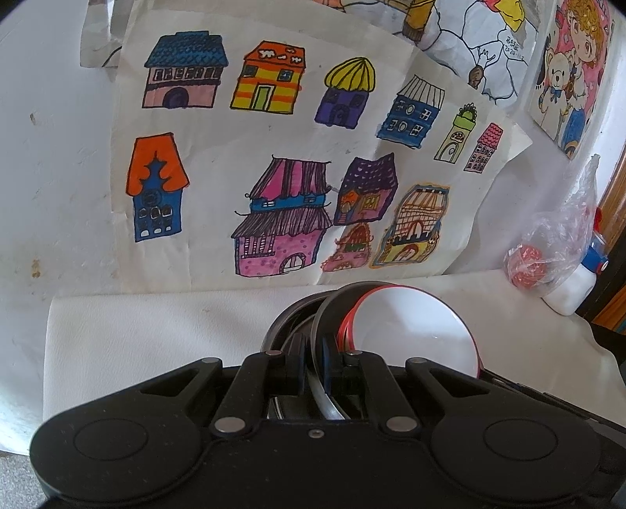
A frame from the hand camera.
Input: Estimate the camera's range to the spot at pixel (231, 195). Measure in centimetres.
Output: It's about 19.5 cm away.
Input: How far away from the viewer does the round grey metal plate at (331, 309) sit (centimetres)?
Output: Roughly 16.3 cm.
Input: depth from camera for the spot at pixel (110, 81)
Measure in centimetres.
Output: About 10.9 cm from the camera.
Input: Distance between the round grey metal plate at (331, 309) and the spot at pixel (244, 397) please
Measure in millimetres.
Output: Around 97 mm.
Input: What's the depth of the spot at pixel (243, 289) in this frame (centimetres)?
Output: 25.2 cm from the camera.
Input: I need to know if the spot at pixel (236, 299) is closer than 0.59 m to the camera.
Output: Yep
